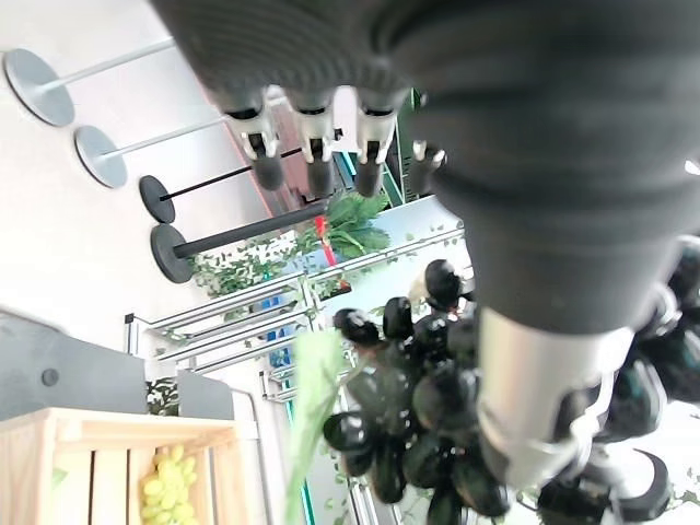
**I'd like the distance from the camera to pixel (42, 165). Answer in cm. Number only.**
104.1

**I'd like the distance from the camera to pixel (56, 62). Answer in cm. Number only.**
130.1

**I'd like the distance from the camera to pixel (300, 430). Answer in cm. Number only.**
18.4

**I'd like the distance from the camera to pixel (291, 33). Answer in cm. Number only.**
8.6

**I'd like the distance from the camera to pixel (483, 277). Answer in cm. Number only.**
8.3

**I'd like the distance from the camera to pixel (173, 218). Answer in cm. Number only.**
165.2

